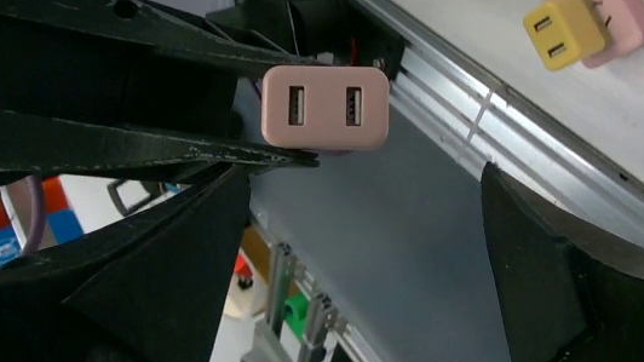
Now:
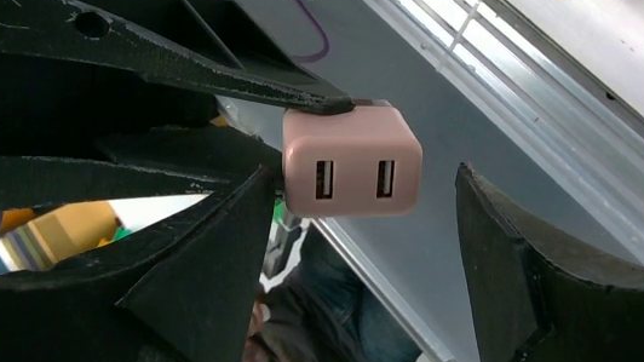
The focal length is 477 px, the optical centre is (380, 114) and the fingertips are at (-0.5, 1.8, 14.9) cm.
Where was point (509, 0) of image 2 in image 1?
[518, 90]
